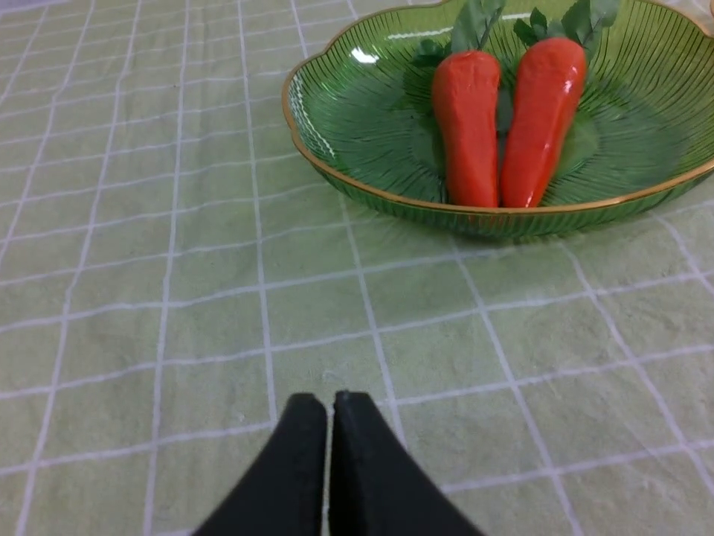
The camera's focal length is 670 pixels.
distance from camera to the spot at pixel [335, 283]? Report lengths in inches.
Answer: Roughly 12.5 in.
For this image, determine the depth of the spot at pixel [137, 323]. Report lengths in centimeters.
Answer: Roughly 30.7 cm.
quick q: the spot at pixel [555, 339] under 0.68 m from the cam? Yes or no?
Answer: Yes.
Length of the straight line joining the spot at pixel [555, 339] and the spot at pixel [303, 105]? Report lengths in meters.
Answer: Roughly 0.194 m.
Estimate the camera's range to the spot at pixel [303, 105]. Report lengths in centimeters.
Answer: Roughly 38.3 cm.
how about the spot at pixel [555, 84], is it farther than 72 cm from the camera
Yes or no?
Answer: No.
